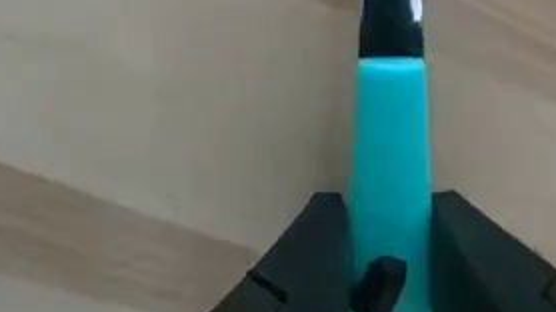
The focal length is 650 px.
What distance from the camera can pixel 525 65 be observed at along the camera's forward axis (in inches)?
4.22

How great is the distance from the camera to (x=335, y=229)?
9.0 centimetres

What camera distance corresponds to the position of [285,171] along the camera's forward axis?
0.378 feet

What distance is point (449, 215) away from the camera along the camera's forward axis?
94 mm

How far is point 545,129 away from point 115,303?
0.084 metres

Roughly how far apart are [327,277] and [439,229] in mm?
24

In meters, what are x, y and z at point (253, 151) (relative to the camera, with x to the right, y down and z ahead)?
(-0.004, -0.001, 0.114)

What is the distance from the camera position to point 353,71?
109 millimetres

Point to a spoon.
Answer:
(391,61)

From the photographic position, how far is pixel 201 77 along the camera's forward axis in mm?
110

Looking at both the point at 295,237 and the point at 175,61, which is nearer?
the point at 295,237

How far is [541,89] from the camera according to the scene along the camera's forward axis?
0.356 ft

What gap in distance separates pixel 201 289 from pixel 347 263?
0.045 metres

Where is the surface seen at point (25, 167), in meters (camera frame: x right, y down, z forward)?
(-0.042, 0.002, 0.116)

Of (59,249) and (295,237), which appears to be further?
(59,249)

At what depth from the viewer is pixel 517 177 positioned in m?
0.114

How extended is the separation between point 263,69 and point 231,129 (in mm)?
12
